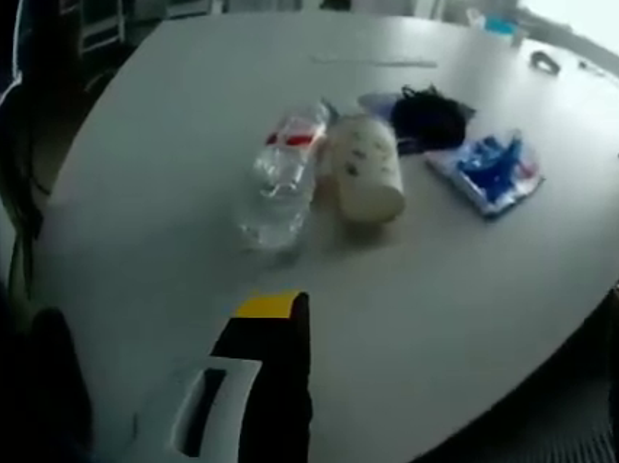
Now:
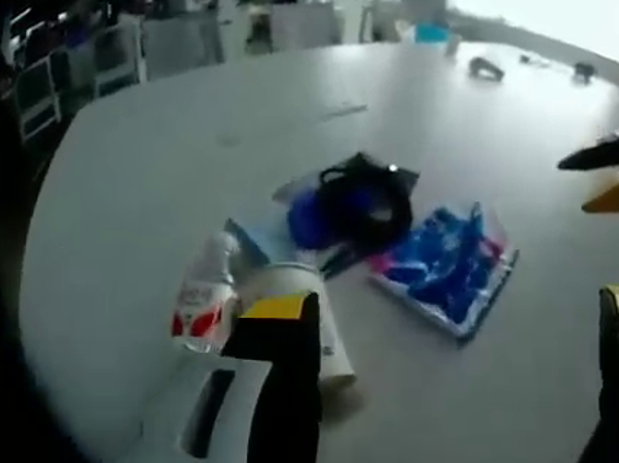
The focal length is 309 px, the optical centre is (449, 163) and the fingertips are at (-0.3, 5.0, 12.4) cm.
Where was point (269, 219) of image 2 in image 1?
[351, 110]
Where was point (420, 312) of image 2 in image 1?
[461, 188]
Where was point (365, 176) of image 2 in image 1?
[433, 101]
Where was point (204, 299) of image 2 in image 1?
[301, 127]
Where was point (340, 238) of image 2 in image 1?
[407, 135]
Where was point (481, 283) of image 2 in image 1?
[512, 188]
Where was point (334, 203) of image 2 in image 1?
[407, 112]
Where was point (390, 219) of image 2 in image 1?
[448, 131]
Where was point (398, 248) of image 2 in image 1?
[451, 151]
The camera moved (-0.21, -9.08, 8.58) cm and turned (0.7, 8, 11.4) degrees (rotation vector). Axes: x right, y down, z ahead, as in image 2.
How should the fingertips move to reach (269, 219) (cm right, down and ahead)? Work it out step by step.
Same point in image 1: (351, 110)
Lens distortion: too large to triangulate
Estimated depth ≈ 28.4 cm
Right of the camera ≈ -19.2 cm
Down from the camera ≈ 6.0 cm
Offset = (right, down, depth) - fingertips = (-19.2, 6.0, 28.4) - (-0.3, 5.0, 12.4) = (-18.9, 1.0, 16.0) cm
Between the fingers? no
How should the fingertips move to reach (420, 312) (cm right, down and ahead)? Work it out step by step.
Same point in image 1: (461, 188)
Lens distortion: too large to triangulate
Estimated depth ≈ 24.5 cm
Right of the camera ≈ -2.6 cm
Down from the camera ≈ 12.8 cm
Offset = (right, down, depth) - fingertips = (-2.6, 12.8, 24.5) - (-0.3, 5.0, 12.4) = (-2.3, 7.8, 12.1) cm
Between the fingers? no
